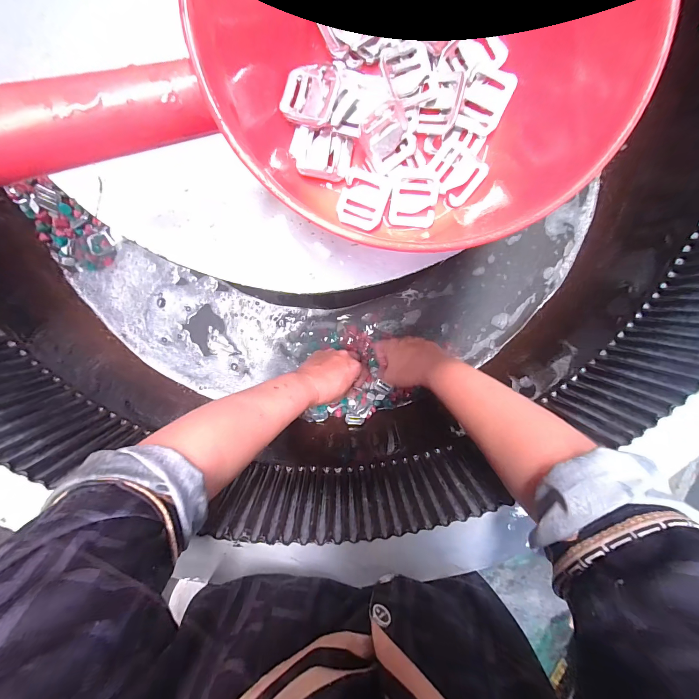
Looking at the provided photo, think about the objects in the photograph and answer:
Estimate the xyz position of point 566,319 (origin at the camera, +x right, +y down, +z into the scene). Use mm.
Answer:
(304, -41, 443)

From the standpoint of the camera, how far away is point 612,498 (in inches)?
6.91

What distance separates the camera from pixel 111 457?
208mm

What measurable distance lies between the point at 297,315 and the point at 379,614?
36.4 centimetres

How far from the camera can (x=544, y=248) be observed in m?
0.467

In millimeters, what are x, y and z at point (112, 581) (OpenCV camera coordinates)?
(-116, 113, 154)

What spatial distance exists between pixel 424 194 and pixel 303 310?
0.293 metres

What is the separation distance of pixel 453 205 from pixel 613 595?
22.9cm

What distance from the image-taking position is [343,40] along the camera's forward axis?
18.8 cm

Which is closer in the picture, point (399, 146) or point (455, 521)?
point (399, 146)

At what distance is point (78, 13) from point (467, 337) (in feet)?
1.621

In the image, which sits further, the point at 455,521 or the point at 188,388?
the point at 188,388

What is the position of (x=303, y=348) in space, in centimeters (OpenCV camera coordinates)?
(-7.1, -0.1, 48.5)

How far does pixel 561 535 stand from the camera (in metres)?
0.187

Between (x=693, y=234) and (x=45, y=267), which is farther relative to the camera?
(x=45, y=267)

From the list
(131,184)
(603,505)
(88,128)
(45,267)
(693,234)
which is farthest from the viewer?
(45,267)

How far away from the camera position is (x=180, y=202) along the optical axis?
0.703 feet

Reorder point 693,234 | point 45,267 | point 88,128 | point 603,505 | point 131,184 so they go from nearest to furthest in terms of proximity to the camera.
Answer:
point 88,128, point 603,505, point 131,184, point 693,234, point 45,267

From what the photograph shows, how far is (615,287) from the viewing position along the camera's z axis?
1.342ft

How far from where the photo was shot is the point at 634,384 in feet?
1.013

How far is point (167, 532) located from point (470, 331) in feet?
1.443

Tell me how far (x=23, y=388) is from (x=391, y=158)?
1.360ft

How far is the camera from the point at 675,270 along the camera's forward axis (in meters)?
0.350
